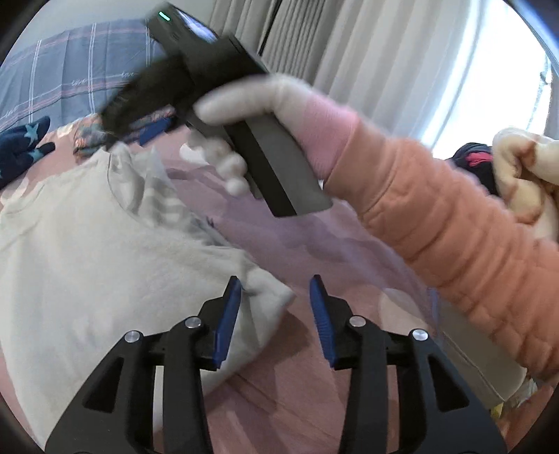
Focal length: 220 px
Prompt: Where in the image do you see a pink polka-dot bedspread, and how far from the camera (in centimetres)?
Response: (296, 384), 11 centimetres

